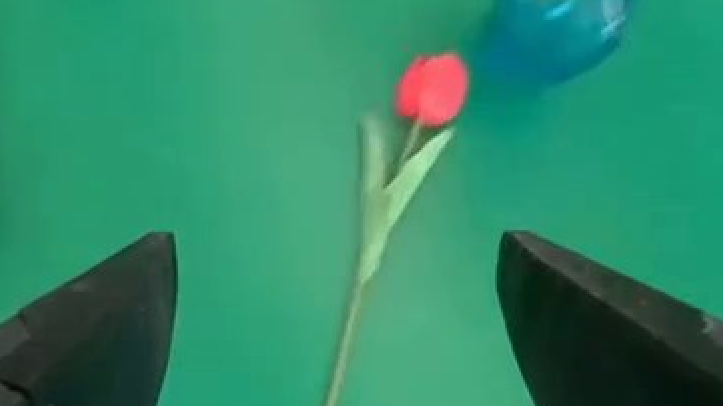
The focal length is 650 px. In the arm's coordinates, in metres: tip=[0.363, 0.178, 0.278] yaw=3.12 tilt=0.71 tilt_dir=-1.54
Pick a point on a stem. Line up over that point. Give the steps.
Stem: pixel (358, 287)
Going straight down, the gripper lands at: (319, 350)
Error right in the picture ≈ 0.023 m
Error up in the picture ≈ 0.036 m
Picture right, in the arm's axes = (cos(yaw), sin(yaw)) = (cos(3.12), sin(3.12)) = (-1.000, 0.022)
Picture up, in the arm's axes = (-sin(yaw), cos(yaw)) = (-0.022, -1.000)
Move = error right · picture right + error up · picture up = 0.023 · (-1.000, 0.022) + 0.036 · (-0.022, -1.000) = (-0.024, -0.035) m
Goal = tip + move = (0.363, 0.178) + (-0.024, -0.035) = (0.339, 0.143) m
Distance to move = √((-0.024)² + (-0.035)²) = 0.042 m
Lined up before moving (within 0.02 m)? 0.042 ≥ 0.02, so no
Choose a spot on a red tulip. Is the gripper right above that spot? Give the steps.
Red tulip: pixel (430, 89)
Going straight down, the gripper lands at: (319, 350)
Error right in the picture ≈ 0.071 m
Error up in the picture ≈ 0.153 m
Picture right, in the arm's axes = (cos(yaw), sin(yaw)) = (cos(3.12), sin(3.12)) = (-1.000, 0.022)
Picture up, in the arm's axes = (-sin(yaw), cos(yaw)) = (-0.022, -1.000)
Move = error right · picture right + error up · picture up = 0.071 · (-1.000, 0.022) + 0.153 · (-0.022, -1.000) = (-0.074, -0.151) m
Goal = tip + move = (0.363, 0.178) + (-0.074, -0.151) = (0.289, 0.027) m
Distance to move = √((-0.074)² + (-0.151)²) = 0.168 m
Lined up (within 0.02 m)? 0.168 ≥ 0.02, so no
